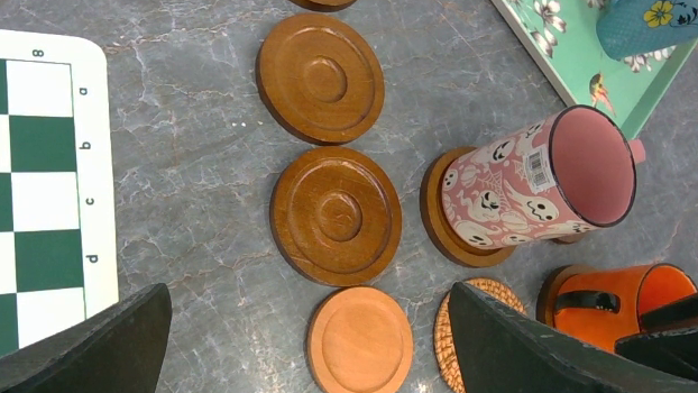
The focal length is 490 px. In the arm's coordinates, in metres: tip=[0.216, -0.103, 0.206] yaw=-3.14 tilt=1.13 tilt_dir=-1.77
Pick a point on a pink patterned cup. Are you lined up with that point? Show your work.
Pink patterned cup: at (540, 186)
Going straight down, the gripper lands at: (197, 317)
Gap right in the image ≈ 0.200 m
Gap up in the image ≈ 0.084 m
Image right, in the arm's axes = (cos(yaw), sin(yaw)) = (cos(-3.14), sin(-3.14)) = (-1.000, -0.002)
Image up, in the arm's axes = (-sin(yaw), cos(yaw)) = (0.002, -1.000)
Move = gap right · image right + gap up · image up = 0.200 · (-1.000, -0.002) + 0.084 · (0.002, -1.000) = (-0.200, -0.084) m
Goal = tip + move = (0.216, -0.103) + (-0.200, -0.084) = (0.016, -0.187) m
Length of the move = √((-0.200)² + (-0.084)²) = 0.217 m
Lined up (within 0.02 m)? 0.217 ≥ 0.02, so no
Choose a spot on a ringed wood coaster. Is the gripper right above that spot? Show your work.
Ringed wood coaster: at (358, 334)
Going straight down, the gripper lands at: (197, 317)
Gap right in the image ≈ 0.121 m
Gap up in the image ≈ -0.011 m
Image right, in the arm's axes = (cos(yaw), sin(yaw)) = (cos(-3.14), sin(-3.14)) = (-1.000, -0.002)
Image up, in the arm's axes = (-sin(yaw), cos(yaw)) = (0.002, -1.000)
Move = gap right · image right + gap up · image up = 0.121 · (-1.000, -0.002) + (-0.011) · (0.002, -1.000) = (-0.121, 0.011) m
Goal = tip + move = (0.216, -0.103) + (-0.121, 0.011) = (0.095, -0.092) m
Length of the move = √((-0.121)² + 0.011²) = 0.121 m
Lined up (within 0.02 m)? 0.121 ≥ 0.02, so no
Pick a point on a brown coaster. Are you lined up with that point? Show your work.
Brown coaster: at (319, 75)
Going straight down, the gripper lands at: (197, 317)
Gap right in the image ≈ 0.086 m
Gap up in the image ≈ 0.193 m
Image right, in the arm's axes = (cos(yaw), sin(yaw)) = (cos(-3.14), sin(-3.14)) = (-1.000, -0.002)
Image up, in the arm's axes = (-sin(yaw), cos(yaw)) = (0.002, -1.000)
Move = gap right · image right + gap up · image up = 0.086 · (-1.000, -0.002) + 0.193 · (0.002, -1.000) = (-0.086, -0.193) m
Goal = tip + move = (0.216, -0.103) + (-0.086, -0.193) = (0.130, -0.296) m
Length of the move = √((-0.086)² + (-0.193)²) = 0.211 m
Lined up (within 0.02 m)? 0.211 ≥ 0.02, so no
